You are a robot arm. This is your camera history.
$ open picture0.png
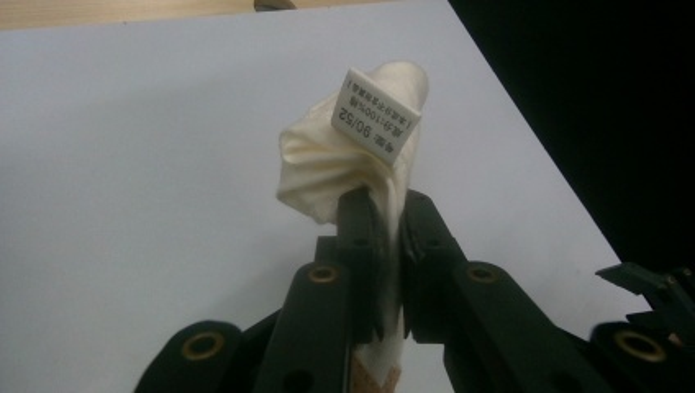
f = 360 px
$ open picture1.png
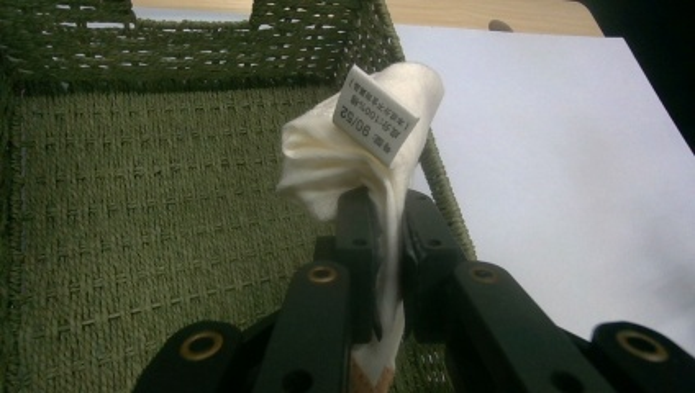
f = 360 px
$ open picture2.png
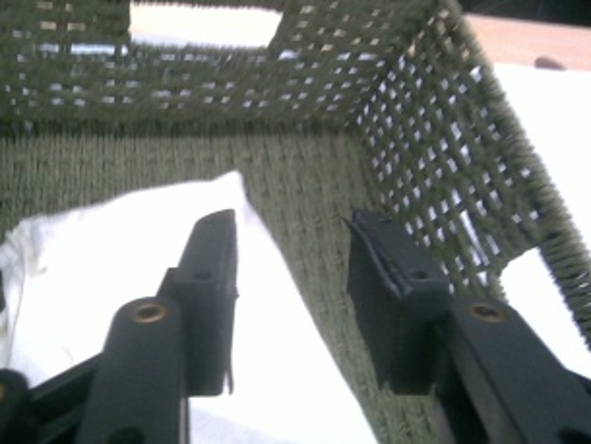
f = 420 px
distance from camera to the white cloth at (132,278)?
~21.7 cm
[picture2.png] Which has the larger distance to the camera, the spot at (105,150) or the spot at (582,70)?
The spot at (582,70)
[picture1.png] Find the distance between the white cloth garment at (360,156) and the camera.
~9.8 cm
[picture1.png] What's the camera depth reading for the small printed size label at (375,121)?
~9.2 cm
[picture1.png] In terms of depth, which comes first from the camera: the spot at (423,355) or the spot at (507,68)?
The spot at (423,355)
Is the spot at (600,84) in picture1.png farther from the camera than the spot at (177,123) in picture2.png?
Yep
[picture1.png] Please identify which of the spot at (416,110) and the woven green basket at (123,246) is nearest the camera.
The spot at (416,110)
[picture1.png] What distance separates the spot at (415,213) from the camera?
~9.4 cm
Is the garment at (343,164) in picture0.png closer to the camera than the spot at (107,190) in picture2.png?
Yep
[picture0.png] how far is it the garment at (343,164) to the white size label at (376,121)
~1.8 cm
